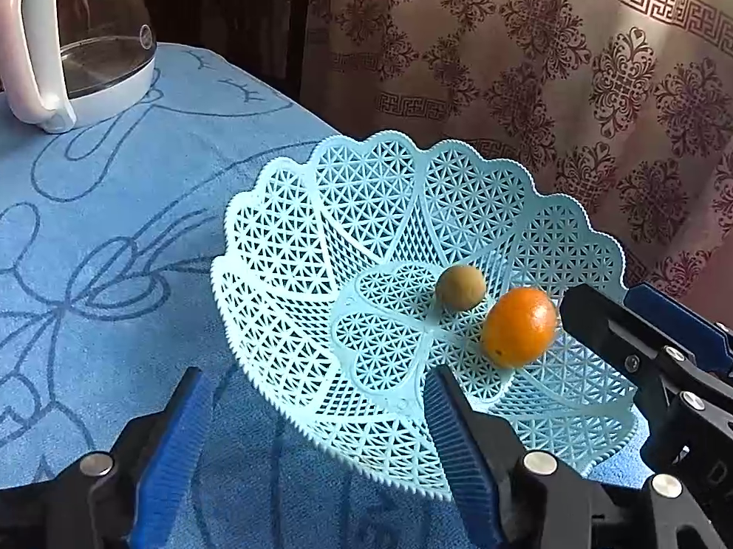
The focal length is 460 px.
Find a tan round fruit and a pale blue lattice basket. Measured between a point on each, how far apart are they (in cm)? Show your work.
Tan round fruit: pixel (461, 286), depth ≈ 22.6 cm
Pale blue lattice basket: pixel (293, 288), depth ≈ 22.9 cm
Offset across the image ≈ 8.6 cm
Depth offset = 22.9 − 22.6 = 0.3 cm
Distance = √(offset across the image² + depth offset²) = √(8.6² + 0.3²) = 8.6 cm
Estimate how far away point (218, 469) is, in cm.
17.5
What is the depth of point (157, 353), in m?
0.213
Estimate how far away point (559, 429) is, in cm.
17.2
